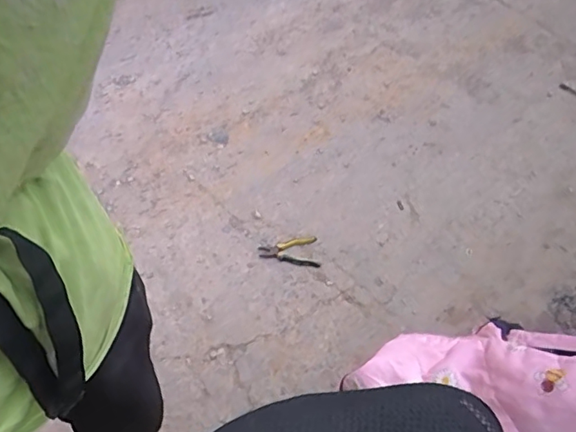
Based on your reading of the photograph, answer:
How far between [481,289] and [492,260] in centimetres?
14.8

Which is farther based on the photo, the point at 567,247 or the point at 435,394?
the point at 567,247

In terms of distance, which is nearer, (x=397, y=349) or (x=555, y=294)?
(x=397, y=349)

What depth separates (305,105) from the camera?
217.3 centimetres

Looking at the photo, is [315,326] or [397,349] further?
[315,326]

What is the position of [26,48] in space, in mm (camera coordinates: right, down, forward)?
(-118, -76, 241)

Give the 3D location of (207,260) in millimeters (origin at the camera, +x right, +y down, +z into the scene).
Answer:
(-247, 138, 1580)

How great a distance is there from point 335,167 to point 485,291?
678mm

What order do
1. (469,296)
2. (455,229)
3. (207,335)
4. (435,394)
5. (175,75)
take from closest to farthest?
(435,394), (207,335), (469,296), (455,229), (175,75)

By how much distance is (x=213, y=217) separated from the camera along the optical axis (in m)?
1.714

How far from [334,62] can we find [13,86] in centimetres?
231.6

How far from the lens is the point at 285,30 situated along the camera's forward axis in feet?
8.511

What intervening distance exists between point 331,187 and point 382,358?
3.459 feet

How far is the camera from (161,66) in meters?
2.309

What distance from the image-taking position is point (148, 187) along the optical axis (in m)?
1.770

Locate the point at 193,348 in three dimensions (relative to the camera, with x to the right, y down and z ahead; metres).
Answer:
(-0.254, 0.358, 1.374)

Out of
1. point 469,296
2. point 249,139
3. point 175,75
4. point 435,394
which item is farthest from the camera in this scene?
point 175,75

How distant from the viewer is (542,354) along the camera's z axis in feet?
2.283

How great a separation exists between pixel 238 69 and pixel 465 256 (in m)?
1.263

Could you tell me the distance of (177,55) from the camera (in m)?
2.374

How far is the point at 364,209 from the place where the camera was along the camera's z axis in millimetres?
1786

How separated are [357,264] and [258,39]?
55.15 inches

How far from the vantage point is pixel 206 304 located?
4.853ft
